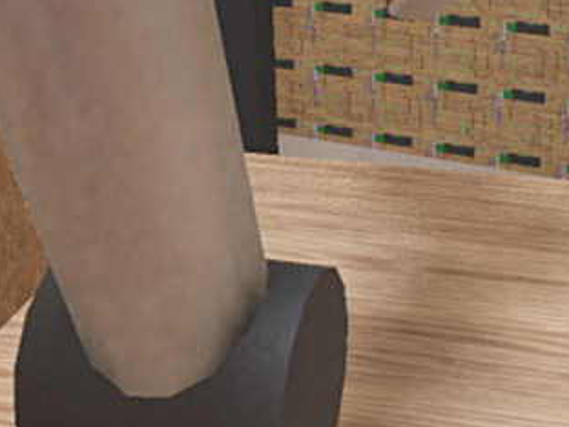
Q: Between point (247, 252) and point (28, 10), which is nearer the lens?
A: point (28, 10)
Q: Point (20, 250) or point (216, 192), farther from camera?
A: point (20, 250)
Q: What's the distance from my viewpoint to point (316, 380)?
A: 39.2 centimeters
Q: Depth to point (39, 250), please.
A: 101.4 centimeters
Q: Range to point (502, 232)?
A: 82.2 centimeters
Q: How far are point (316, 380) and point (39, 250) from each other?
A: 67.1 centimeters
